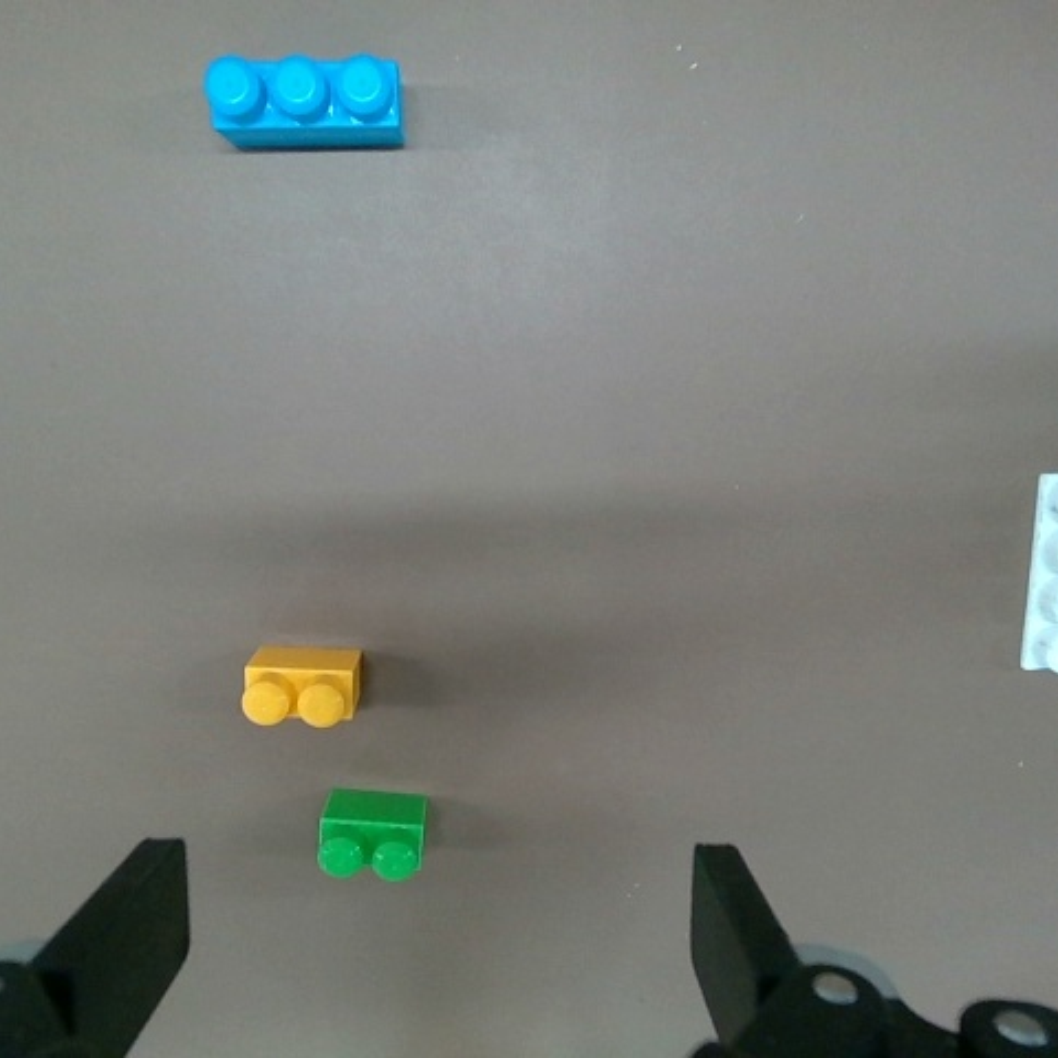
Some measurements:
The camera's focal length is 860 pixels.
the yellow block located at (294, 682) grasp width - 6.4 cm
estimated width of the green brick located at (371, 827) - 6.3 cm
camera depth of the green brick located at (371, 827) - 51.4 cm
